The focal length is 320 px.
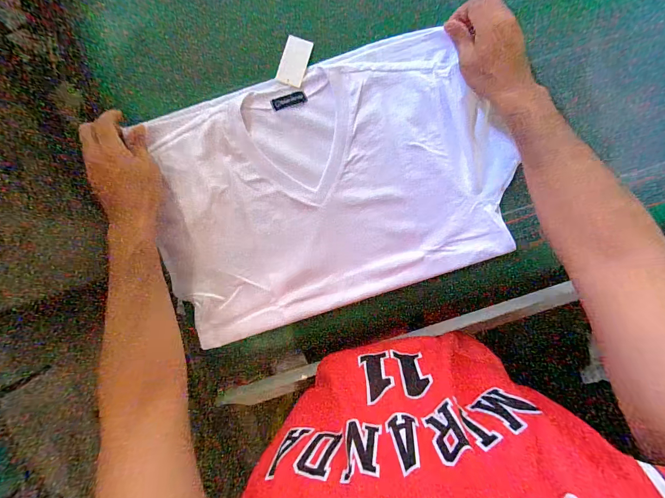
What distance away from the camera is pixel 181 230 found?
48.0 centimetres

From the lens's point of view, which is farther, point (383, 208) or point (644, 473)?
point (383, 208)

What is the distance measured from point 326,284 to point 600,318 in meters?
0.344

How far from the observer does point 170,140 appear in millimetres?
457

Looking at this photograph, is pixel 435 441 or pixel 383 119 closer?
pixel 435 441

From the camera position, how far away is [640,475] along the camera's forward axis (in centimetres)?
18.4

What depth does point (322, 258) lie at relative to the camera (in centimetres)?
51.1

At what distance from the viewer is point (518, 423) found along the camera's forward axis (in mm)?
250

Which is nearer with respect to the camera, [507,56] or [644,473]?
[644,473]

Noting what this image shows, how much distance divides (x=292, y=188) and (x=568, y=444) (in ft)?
1.387

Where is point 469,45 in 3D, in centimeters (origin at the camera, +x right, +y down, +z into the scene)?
(18.0, -26.8, 41.1)

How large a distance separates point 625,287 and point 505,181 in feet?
0.796

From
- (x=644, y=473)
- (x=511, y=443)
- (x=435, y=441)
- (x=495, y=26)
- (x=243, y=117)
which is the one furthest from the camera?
(x=243, y=117)

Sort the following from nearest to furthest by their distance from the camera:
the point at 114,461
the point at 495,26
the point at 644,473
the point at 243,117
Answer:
the point at 644,473 → the point at 114,461 → the point at 495,26 → the point at 243,117

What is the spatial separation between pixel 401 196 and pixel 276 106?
23.2 centimetres

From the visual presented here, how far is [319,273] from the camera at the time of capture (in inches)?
20.19

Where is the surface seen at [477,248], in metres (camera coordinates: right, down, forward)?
(0.233, -0.001, 0.503)

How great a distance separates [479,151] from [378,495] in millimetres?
461

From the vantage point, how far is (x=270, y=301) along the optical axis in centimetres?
50.9

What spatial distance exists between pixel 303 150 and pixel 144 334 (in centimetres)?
33.4

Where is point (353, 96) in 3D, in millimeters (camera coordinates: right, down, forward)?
(31, -228, 469)

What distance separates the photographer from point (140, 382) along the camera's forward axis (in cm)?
38.0

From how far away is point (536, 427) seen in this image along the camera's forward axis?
0.242 m
